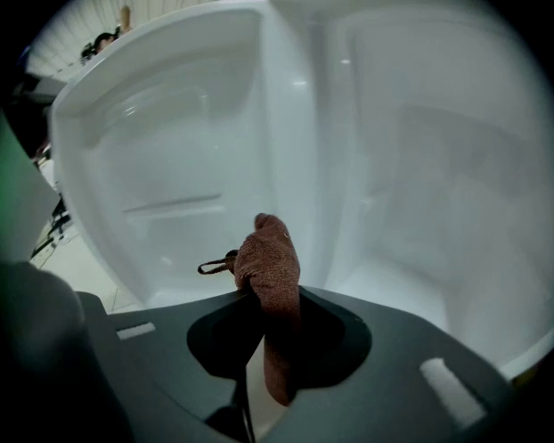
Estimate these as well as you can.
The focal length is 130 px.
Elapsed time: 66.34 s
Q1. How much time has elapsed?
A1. The elapsed time is 66.34 seconds.

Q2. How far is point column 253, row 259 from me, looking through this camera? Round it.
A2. 9 centimetres or so.

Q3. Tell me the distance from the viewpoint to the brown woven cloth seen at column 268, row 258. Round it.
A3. Roughly 9 centimetres from the viewpoint.

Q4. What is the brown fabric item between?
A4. The gripper's jaws

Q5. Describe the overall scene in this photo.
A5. A dark grey gripper holds a bunched brown cloth with a small loop. Behind it are two pale, empty basin-like compartments side by side. Some dark clutter and a light tiled floor show at the left edge.

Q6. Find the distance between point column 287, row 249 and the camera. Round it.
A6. The depth is 9 centimetres.

